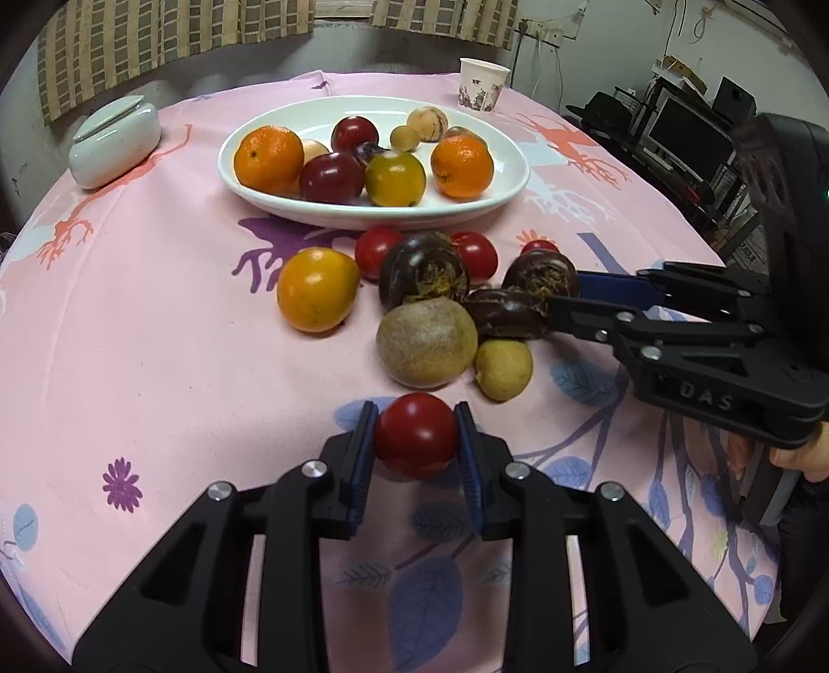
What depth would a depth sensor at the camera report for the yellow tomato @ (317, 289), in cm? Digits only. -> 13
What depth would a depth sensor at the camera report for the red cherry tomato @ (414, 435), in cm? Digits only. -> 10
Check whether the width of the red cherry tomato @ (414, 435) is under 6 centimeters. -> yes
